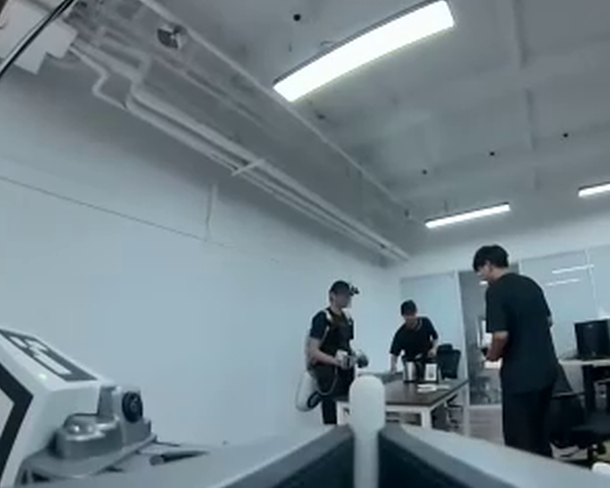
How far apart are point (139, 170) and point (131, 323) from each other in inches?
51.33

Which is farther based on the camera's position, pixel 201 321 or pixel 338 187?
pixel 338 187

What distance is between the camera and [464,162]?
175.23 inches

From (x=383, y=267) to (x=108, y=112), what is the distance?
470.0 centimetres

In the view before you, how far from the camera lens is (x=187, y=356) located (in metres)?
2.663

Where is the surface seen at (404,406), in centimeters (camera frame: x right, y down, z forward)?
(68.6, 116.5, 197.7)

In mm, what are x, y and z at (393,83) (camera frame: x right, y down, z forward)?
(938, -1810, 3222)

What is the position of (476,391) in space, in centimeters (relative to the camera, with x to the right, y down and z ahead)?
(281.7, 247.3, 435.8)

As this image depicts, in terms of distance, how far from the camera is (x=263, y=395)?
313.1 cm

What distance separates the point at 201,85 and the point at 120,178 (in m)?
1.082

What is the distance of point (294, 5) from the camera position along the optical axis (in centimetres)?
236.5

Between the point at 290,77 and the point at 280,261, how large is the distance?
2.167 metres

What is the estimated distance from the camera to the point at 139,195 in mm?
2651

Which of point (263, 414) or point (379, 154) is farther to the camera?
point (379, 154)

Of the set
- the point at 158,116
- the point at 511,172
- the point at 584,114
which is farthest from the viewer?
the point at 511,172

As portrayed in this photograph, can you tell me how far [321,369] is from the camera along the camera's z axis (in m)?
2.847

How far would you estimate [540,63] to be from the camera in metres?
2.559

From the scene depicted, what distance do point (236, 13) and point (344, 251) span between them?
11.012 ft

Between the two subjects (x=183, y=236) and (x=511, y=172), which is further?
(x=511, y=172)

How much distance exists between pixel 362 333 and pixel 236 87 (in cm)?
376.3

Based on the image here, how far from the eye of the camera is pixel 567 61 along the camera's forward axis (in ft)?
7.961

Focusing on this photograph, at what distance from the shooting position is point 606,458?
59.32 inches

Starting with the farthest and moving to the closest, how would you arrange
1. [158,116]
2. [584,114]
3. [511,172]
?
[511,172]
[584,114]
[158,116]
